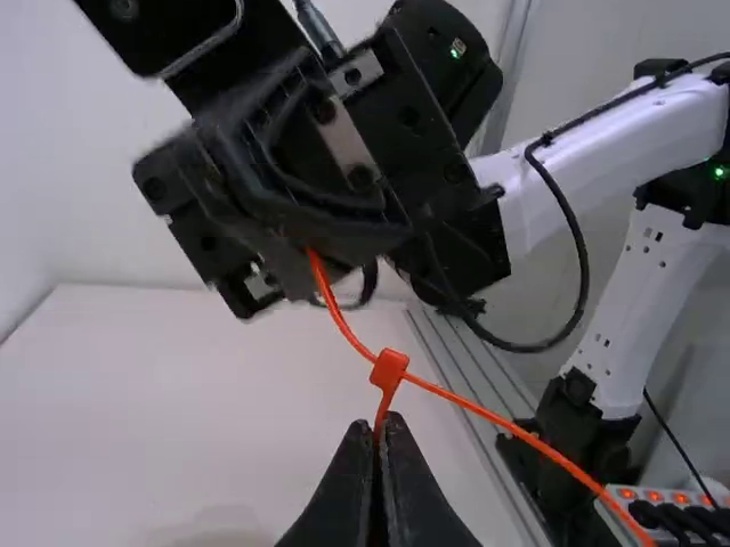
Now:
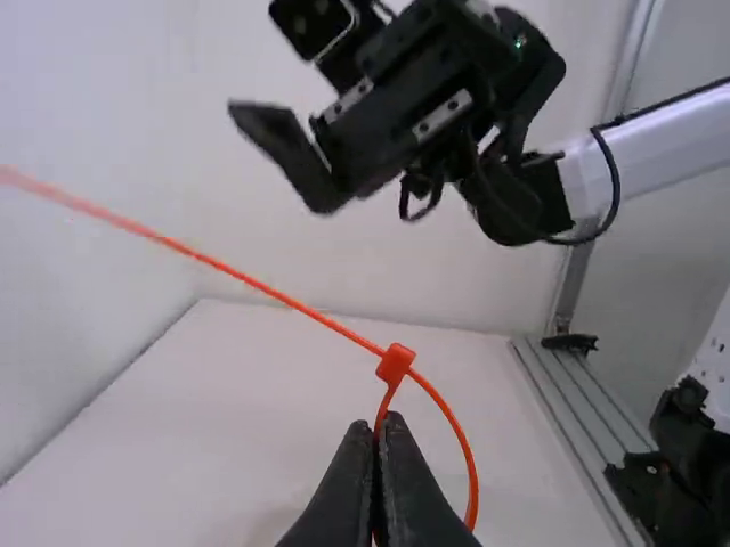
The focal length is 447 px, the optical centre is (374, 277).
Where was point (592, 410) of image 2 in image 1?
[483, 378]
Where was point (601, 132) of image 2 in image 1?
moved
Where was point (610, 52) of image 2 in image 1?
[500, 16]
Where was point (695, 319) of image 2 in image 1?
[567, 277]
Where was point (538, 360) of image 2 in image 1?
[434, 329]
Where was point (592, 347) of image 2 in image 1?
[481, 310]
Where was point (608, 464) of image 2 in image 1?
[498, 434]
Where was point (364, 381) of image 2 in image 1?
[259, 369]
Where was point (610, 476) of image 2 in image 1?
[501, 446]
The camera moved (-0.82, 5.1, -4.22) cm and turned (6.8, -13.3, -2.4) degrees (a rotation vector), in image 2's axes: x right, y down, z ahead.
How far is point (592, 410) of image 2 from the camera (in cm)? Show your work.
Same point in image 1: (483, 378)
Lens distortion: small
Without the rotation = (483, 378) rotated by (-6.8, 13.3, 2.4) degrees = (602, 455)
Disparity in y = 455 - 410 = 45 px
Pixels from centre = 455 - 277 = 178 px
Depth = (focal length * move down - pixels from centre * move ahead) / disparity = (447 * 5.1 - 178 * (-4.22)) / 45 = (2279.7 - (-751.16)) / 45 = 3030.86 / 45 = 67.4 cm
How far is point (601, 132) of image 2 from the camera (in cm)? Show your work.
Same point in image 1: it moved, so can't triangulate
Estimated depth: about 33.0 cm
